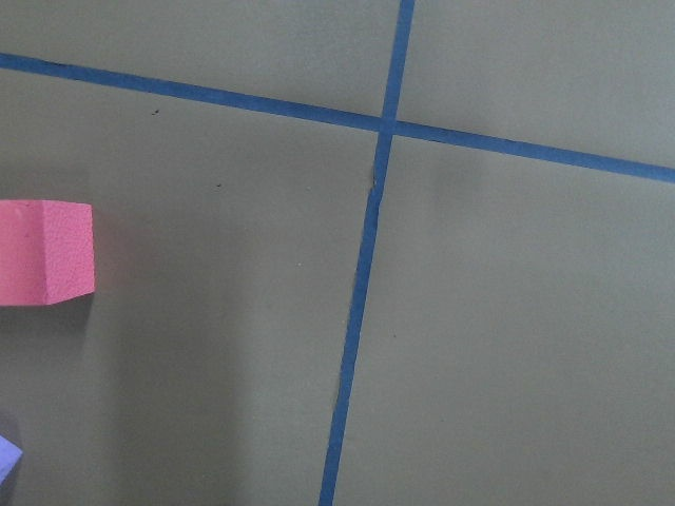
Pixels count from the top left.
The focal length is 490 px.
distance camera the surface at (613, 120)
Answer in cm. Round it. The camera is 35cm from the surface at (613, 120).
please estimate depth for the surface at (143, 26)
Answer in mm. The surface at (143, 26) sits about 330mm away.
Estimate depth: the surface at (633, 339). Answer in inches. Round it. I'd say 14in.
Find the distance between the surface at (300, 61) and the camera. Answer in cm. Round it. 34cm from the camera.
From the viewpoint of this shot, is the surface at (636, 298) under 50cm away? yes
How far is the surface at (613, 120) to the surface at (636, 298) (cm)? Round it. About 13cm, straight-line.
